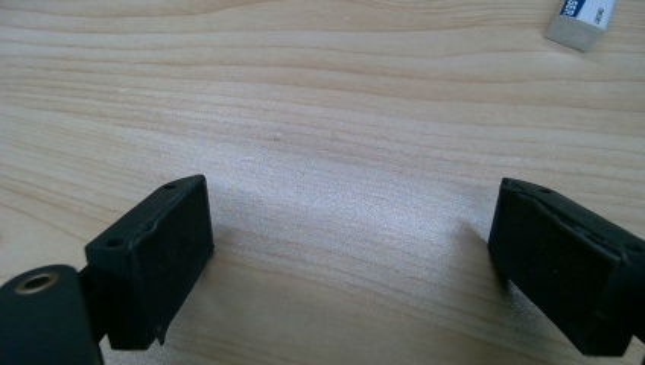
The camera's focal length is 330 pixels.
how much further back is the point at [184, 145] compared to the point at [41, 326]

0.069 metres

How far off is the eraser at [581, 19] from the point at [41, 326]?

0.187 metres

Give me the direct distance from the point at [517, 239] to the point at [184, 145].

0.106 metres

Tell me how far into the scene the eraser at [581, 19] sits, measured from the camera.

0.131 metres

